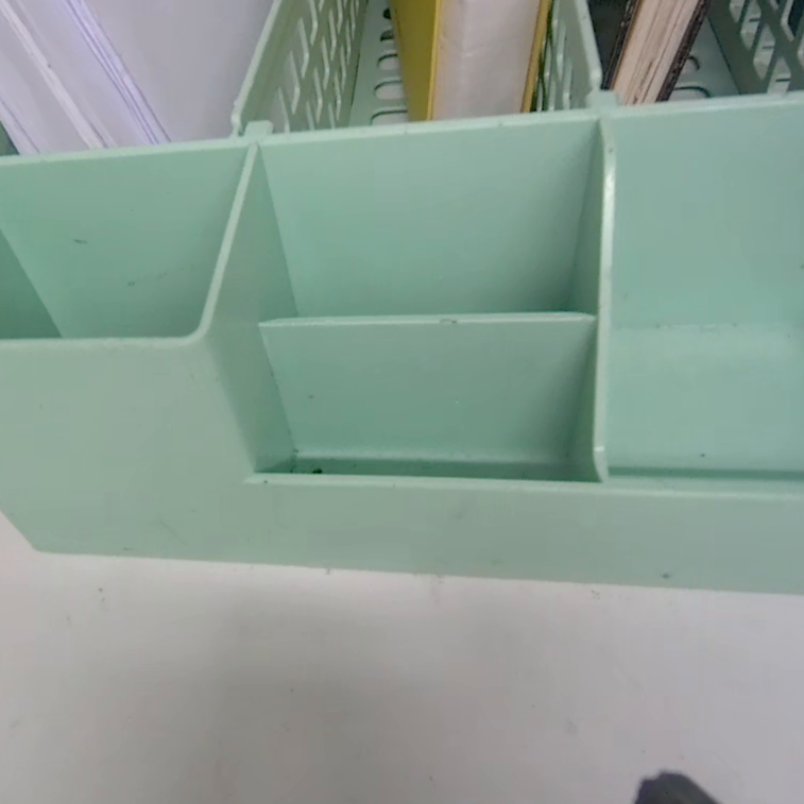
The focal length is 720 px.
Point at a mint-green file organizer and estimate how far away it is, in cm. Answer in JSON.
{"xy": [501, 528], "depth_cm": 17.0}
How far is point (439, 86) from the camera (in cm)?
24.4
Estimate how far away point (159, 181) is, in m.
0.18
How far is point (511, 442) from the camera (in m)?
0.19
